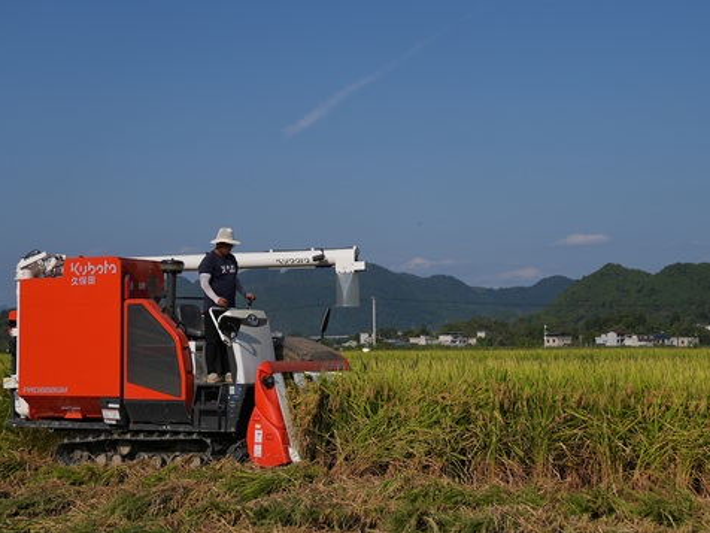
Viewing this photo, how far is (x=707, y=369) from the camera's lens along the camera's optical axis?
10.2 m

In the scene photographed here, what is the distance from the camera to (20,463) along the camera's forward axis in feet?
33.3

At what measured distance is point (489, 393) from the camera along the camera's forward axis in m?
8.89

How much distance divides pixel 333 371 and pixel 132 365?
6.80ft

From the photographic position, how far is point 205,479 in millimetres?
8475

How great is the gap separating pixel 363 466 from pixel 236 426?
1316 millimetres

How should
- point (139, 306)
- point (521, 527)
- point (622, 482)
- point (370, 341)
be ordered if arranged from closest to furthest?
point (521, 527) < point (622, 482) < point (139, 306) < point (370, 341)

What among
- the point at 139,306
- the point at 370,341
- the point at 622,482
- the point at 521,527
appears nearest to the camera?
the point at 521,527

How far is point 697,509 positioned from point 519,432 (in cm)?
199

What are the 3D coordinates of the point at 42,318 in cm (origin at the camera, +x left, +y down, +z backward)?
(330, 56, -1030)

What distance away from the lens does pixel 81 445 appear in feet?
34.0

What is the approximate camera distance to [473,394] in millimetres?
8963

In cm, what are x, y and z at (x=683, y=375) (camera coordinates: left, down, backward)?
(-330, 110, -930)

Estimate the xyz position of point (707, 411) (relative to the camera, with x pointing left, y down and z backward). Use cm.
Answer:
(-319, 131, -835)

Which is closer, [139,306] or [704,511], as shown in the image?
[704,511]

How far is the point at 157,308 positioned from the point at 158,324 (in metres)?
0.18

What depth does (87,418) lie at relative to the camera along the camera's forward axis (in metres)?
10.2

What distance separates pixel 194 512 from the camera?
7249mm

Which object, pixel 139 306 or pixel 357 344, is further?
pixel 357 344

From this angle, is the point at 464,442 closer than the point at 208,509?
No

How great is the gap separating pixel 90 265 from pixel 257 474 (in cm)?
322

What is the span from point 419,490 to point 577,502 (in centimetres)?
126

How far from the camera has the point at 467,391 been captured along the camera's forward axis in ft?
29.5
